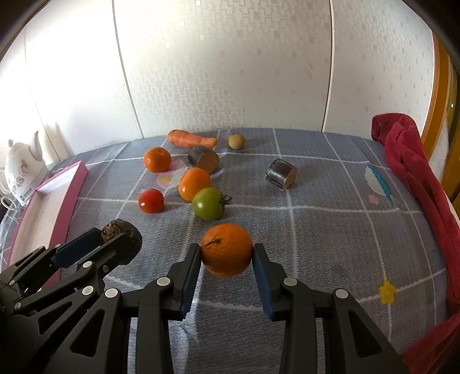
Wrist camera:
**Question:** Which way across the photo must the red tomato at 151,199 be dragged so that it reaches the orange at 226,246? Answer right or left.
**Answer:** Right

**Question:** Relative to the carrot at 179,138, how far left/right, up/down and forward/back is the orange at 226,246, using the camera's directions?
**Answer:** 3.1 inches right, 5.4 inches down, 6.6 inches back

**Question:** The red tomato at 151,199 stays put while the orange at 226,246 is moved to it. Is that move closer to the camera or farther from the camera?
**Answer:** Farther

